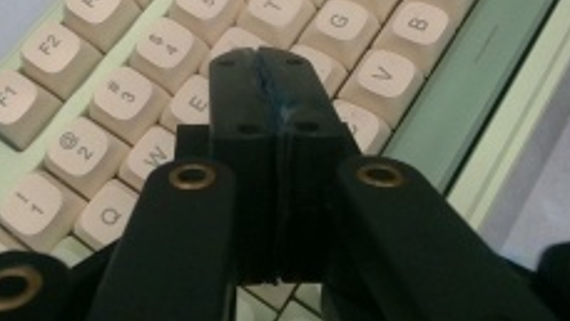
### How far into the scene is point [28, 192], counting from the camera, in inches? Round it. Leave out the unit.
5

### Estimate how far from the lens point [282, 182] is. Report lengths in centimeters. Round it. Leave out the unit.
9

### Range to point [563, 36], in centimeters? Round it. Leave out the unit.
16

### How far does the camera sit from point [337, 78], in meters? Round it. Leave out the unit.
0.15

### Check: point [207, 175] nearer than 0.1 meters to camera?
yes

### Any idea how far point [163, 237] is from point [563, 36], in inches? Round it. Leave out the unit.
5

